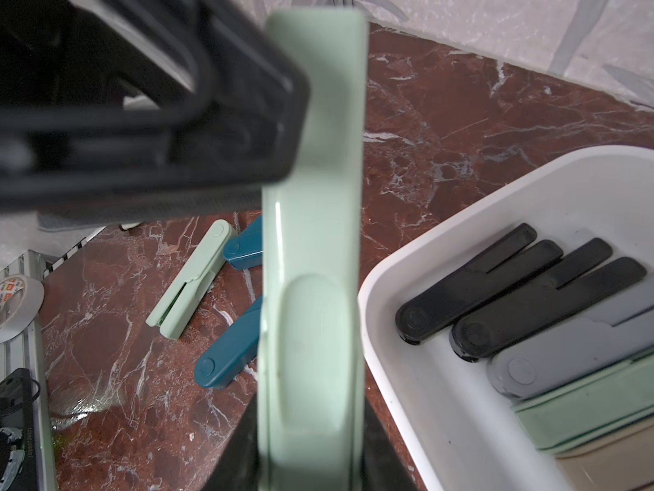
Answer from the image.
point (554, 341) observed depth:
211 millimeters
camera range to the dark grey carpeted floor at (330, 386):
not in this picture
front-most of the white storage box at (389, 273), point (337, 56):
point (337, 56)
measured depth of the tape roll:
369 millimeters
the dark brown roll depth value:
not in frame
